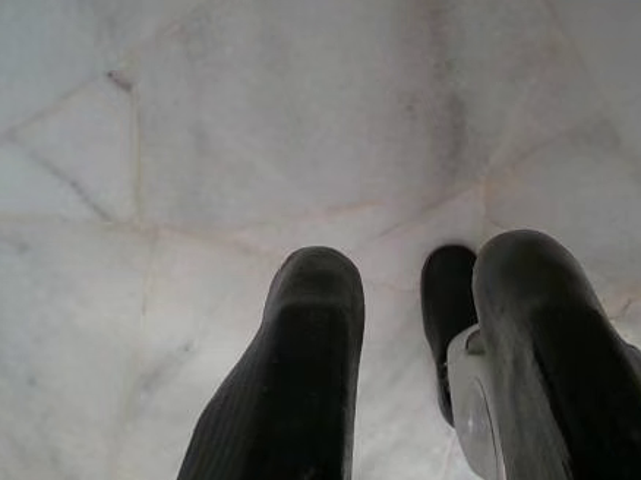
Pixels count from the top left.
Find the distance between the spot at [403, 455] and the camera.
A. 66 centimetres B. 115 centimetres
A
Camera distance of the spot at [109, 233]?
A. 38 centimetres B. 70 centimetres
B
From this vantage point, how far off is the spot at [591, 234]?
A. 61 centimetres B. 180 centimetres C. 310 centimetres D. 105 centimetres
A
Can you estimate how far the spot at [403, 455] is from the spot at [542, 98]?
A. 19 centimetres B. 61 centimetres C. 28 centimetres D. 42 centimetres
D
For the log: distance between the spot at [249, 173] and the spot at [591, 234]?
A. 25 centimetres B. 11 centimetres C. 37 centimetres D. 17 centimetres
C
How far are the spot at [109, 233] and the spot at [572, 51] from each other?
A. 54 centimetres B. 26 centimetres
A
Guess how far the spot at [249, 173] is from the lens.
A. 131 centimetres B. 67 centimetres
B
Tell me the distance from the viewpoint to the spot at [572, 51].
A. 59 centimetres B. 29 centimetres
A
